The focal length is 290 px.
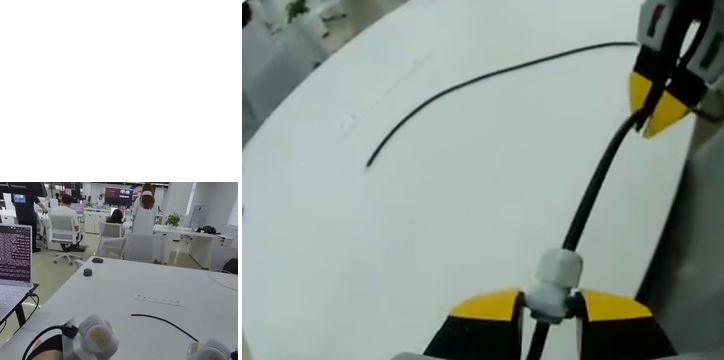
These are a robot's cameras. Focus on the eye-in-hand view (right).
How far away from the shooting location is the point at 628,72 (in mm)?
401

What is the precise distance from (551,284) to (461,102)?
0.407 m

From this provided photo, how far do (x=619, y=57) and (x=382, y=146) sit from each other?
439 millimetres

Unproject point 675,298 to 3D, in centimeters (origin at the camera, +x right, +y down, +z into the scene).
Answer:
(17.1, 11.6, 20.8)

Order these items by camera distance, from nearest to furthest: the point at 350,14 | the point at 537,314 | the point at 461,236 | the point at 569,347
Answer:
1. the point at 537,314
2. the point at 569,347
3. the point at 461,236
4. the point at 350,14

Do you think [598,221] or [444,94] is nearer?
[598,221]

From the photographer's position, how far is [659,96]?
0.175m

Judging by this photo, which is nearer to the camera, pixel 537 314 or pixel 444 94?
pixel 537 314

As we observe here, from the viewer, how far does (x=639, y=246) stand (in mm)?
252

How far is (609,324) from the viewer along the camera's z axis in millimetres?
74

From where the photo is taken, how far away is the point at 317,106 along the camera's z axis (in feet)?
2.261

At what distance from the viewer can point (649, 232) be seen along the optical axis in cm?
25.6

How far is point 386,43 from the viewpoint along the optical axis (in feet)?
2.581

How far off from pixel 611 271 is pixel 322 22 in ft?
15.508

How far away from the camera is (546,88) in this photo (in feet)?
1.412

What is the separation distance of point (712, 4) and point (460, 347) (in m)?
0.211

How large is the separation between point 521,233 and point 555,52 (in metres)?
0.360

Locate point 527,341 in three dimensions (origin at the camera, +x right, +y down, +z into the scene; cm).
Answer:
(3.4, 15.2, 23.7)

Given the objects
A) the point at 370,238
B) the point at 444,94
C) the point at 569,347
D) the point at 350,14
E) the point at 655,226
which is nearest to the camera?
the point at 569,347

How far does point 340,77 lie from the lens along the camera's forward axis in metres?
0.747

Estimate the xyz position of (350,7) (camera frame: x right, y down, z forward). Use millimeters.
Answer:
(-1691, -1948, 2721)

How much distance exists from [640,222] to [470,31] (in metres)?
0.598

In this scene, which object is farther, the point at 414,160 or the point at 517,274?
the point at 414,160
